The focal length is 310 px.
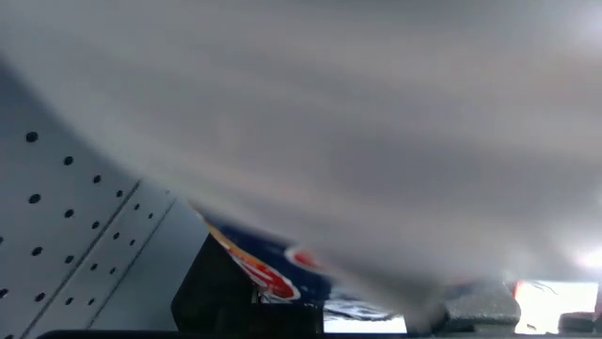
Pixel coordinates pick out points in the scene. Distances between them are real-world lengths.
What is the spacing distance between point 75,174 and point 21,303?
3.10 inches

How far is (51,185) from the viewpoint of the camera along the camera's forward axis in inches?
6.30

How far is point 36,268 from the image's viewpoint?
0.560ft

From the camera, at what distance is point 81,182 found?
0.18m

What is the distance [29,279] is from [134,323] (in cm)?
8.5

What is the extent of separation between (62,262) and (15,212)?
51mm

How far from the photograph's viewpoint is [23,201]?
5.90 inches

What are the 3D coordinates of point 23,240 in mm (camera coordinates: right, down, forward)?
(-144, 35, 158)

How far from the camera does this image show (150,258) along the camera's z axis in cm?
24.9

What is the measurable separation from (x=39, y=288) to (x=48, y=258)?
0.02 meters

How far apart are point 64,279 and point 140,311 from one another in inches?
2.45

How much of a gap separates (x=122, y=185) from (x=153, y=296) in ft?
0.31

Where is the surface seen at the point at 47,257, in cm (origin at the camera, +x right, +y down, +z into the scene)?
(-14.6, 4.9, 17.5)

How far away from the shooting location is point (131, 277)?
243mm

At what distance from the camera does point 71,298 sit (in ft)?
0.67

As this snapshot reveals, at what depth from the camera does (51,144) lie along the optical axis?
15.2 cm

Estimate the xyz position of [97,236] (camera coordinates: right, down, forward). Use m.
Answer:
(-0.137, 0.043, 0.205)

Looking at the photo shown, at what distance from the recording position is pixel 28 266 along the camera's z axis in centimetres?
16.6
